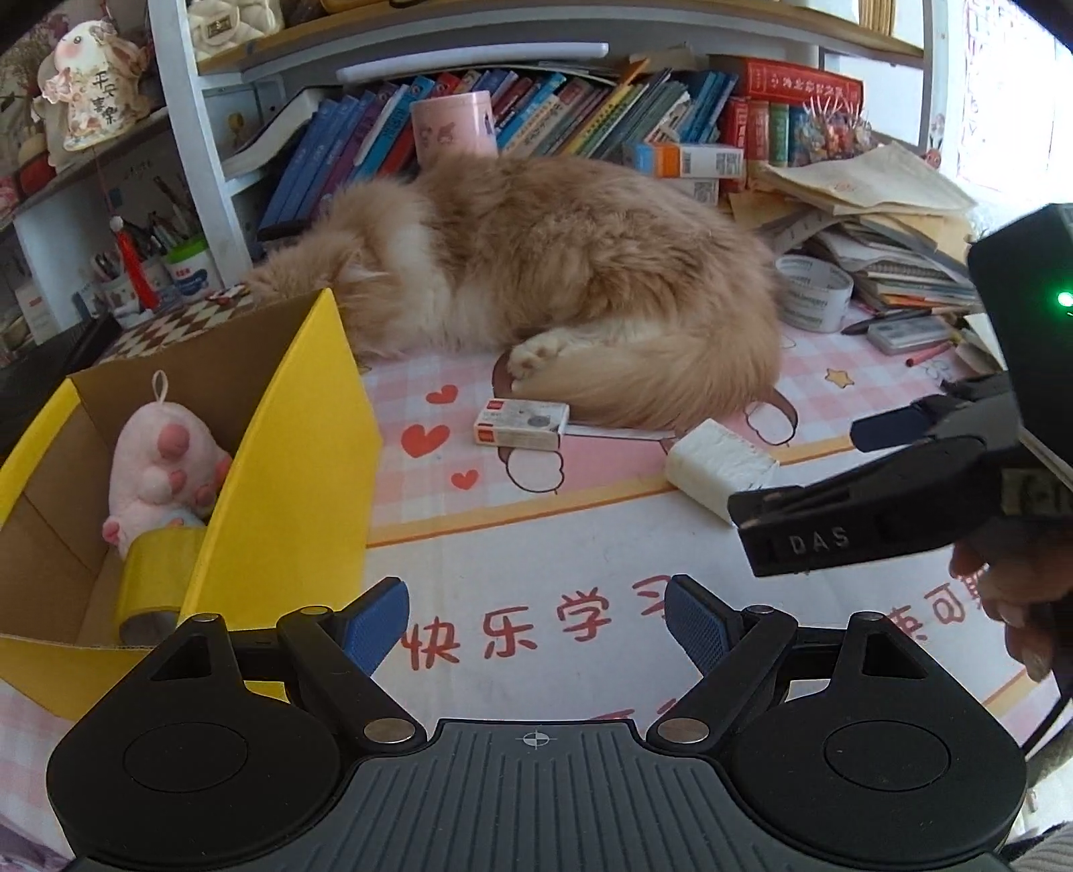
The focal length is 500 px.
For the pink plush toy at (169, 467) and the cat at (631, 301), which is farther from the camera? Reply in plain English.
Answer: The cat is farther.
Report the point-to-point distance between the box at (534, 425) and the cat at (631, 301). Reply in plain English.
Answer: They're about 11.4 centimetres apart.
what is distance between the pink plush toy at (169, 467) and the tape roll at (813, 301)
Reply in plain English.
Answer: Just about 49.6 centimetres.
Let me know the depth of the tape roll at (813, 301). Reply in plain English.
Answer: 37.2 centimetres from the camera.
